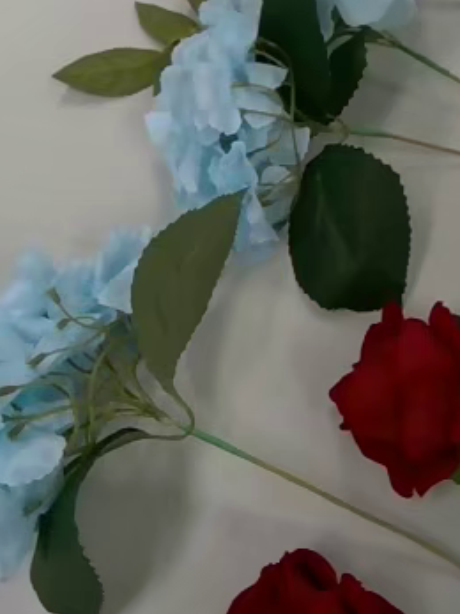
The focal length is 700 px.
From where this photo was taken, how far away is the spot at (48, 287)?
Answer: 13.8 inches
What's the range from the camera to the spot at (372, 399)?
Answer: 13.2 inches
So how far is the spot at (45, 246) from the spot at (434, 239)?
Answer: 9.4 inches
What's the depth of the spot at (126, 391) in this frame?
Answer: 14.0 inches
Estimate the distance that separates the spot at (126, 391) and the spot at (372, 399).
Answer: 4.8 inches
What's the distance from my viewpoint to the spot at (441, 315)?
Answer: 14.1 inches
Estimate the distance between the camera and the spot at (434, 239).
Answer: 16.6 inches
